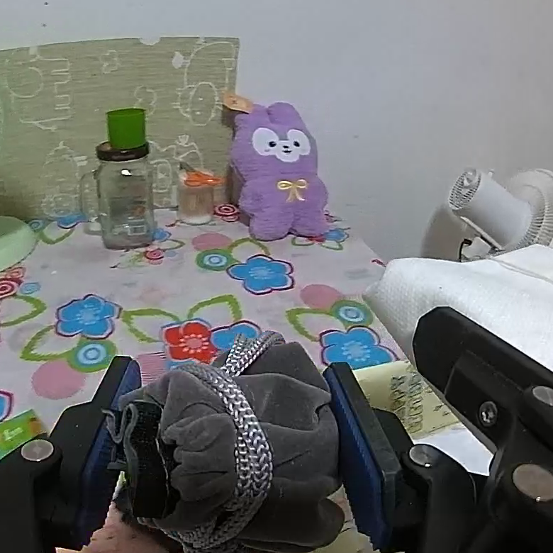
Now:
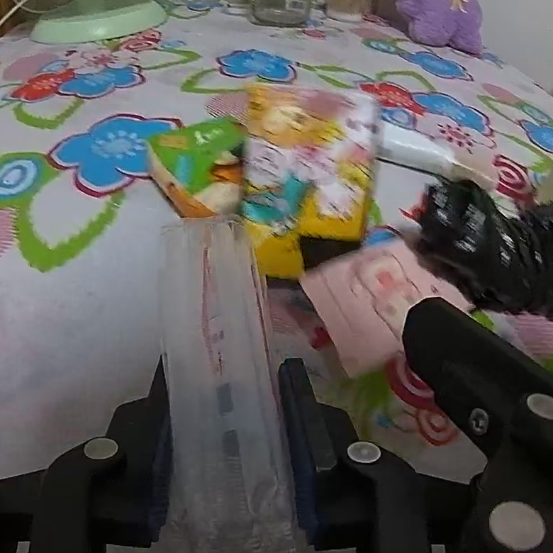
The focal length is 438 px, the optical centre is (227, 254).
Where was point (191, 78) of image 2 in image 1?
[31, 340]
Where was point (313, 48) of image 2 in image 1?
[144, 281]
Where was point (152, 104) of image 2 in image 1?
out of view
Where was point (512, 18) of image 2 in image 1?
[375, 171]
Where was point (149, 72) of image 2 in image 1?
[4, 330]
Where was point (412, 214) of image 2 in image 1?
hidden
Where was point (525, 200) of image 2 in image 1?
hidden
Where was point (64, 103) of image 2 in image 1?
out of view
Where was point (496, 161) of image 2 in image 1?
hidden
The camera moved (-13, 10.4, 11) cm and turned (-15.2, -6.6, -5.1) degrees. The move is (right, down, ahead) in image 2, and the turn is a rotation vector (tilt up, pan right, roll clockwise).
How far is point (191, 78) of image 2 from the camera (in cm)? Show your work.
Match in image 1: (31, 340)
Lens distortion: too large to triangulate
Depth by eye ≈ 34.3 cm
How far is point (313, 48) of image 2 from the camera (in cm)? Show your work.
Match in image 1: (144, 281)
Lens distortion: too large to triangulate
Depth by eye ≈ 42.4 cm
